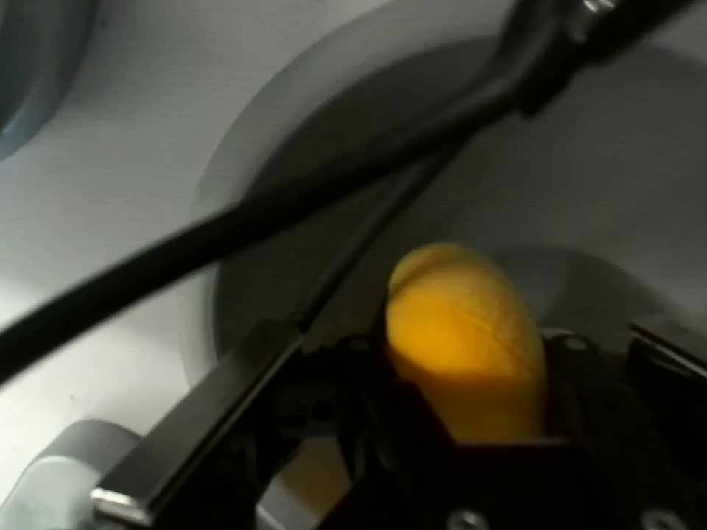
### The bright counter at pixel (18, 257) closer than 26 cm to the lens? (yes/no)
Yes

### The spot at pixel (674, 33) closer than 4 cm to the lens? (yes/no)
No

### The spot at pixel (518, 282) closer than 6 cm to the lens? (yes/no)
No

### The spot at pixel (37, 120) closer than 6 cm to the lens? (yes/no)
No

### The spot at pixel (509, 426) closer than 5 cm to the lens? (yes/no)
No

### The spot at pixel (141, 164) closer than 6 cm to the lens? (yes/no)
No

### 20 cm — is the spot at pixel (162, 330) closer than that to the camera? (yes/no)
Yes

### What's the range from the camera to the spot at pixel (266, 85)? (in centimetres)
About 12.1 cm

